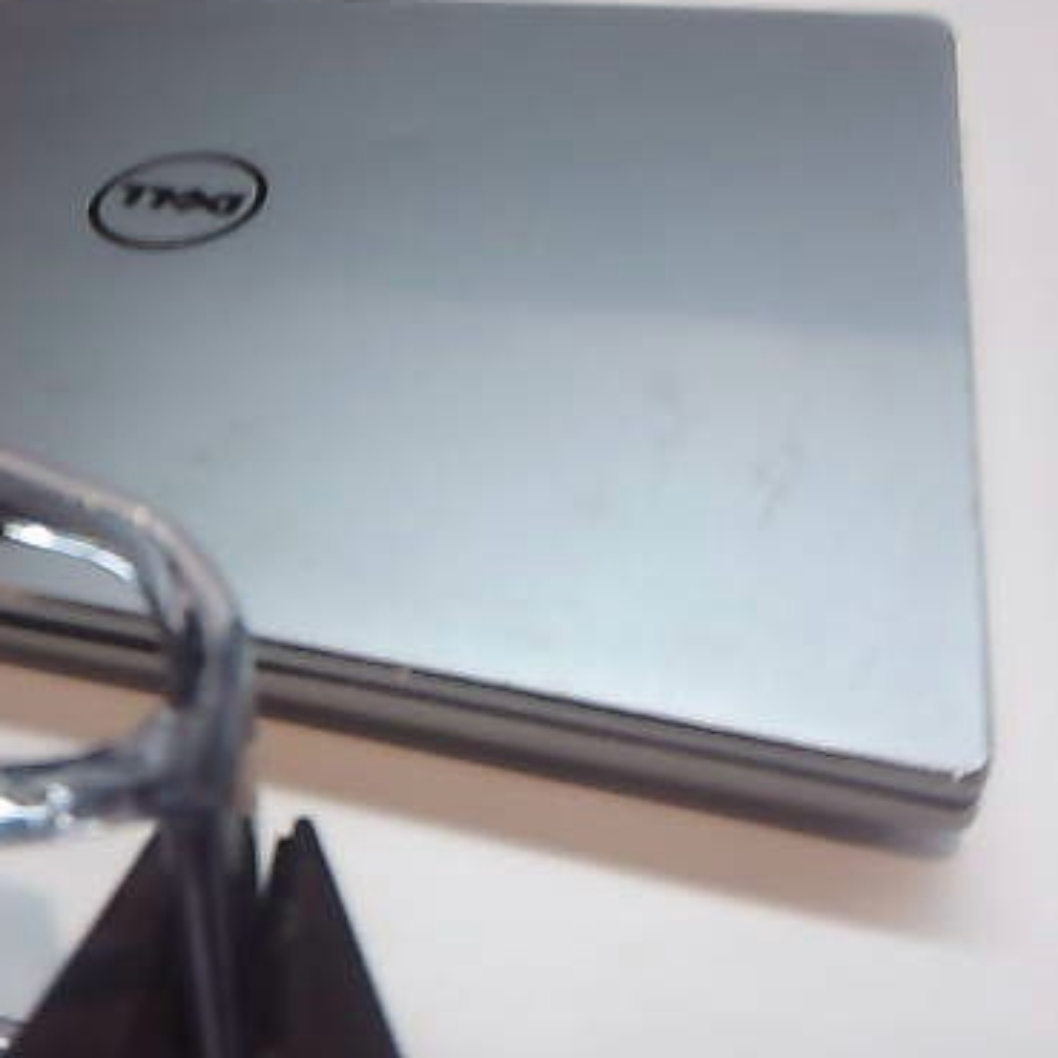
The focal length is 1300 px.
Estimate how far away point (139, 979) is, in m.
0.080
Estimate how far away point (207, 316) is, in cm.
25.2
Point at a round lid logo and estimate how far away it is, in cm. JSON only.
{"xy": [176, 199], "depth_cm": 28.9}
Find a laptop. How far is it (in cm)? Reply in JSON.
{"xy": [526, 334], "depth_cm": 23.9}
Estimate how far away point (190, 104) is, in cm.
32.5
